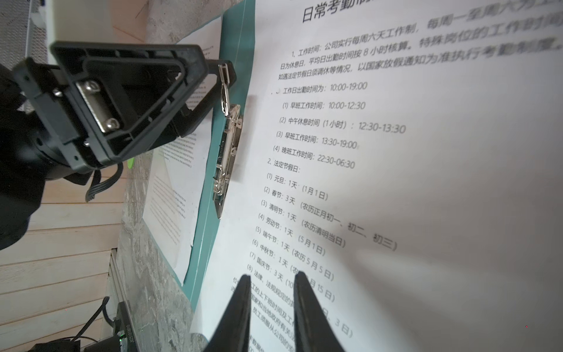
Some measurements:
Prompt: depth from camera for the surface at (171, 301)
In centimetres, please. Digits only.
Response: 26.4

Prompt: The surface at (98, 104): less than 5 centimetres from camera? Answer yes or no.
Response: no

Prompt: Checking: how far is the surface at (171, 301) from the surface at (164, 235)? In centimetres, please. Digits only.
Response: 8.5

